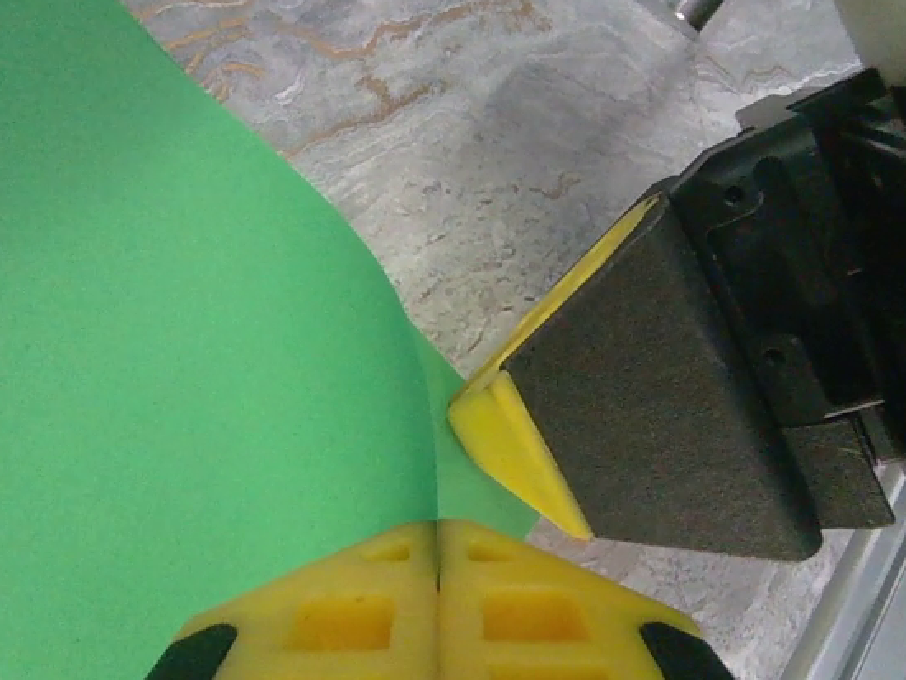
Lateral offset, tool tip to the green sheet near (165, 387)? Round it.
Left by 5 centimetres.
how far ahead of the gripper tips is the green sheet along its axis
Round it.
4 centimetres.
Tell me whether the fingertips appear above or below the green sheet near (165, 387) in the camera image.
Below.
